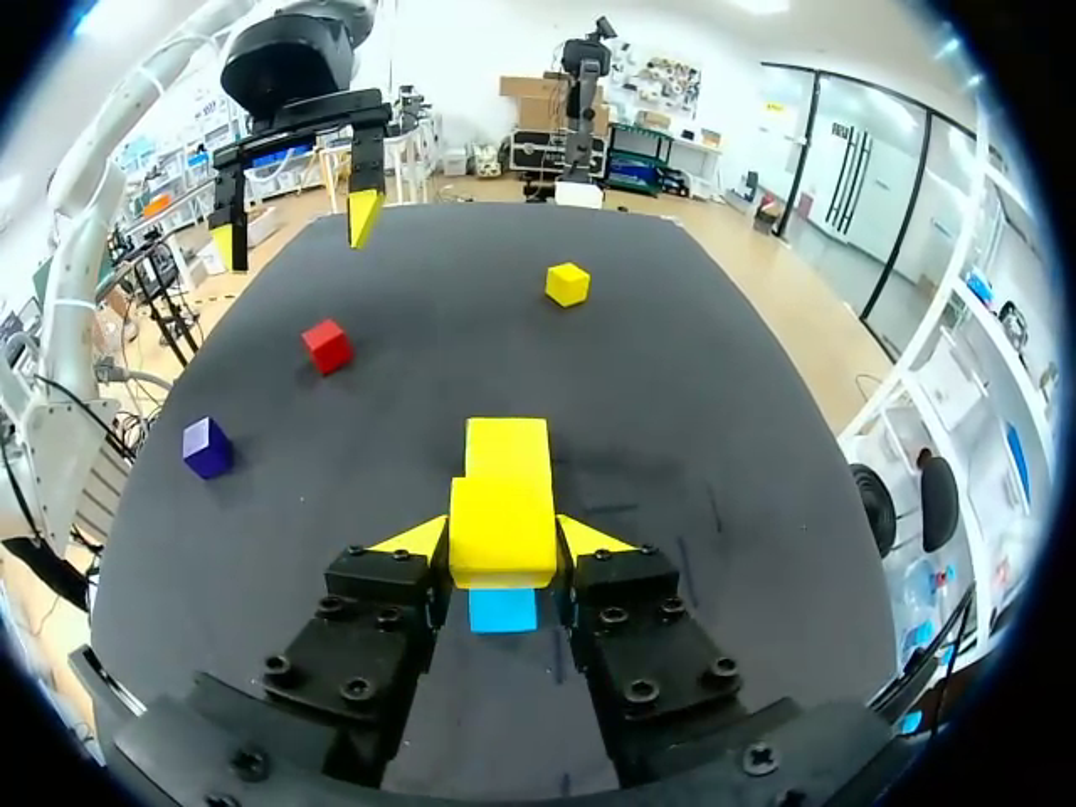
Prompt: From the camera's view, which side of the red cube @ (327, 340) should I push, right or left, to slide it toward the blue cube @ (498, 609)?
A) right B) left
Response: B

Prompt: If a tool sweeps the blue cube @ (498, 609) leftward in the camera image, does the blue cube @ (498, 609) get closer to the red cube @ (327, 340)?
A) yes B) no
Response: A

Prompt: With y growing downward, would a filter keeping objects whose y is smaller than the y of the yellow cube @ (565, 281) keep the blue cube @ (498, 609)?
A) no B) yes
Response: A

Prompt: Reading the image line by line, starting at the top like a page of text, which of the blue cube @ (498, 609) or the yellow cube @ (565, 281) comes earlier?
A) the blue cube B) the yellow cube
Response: B

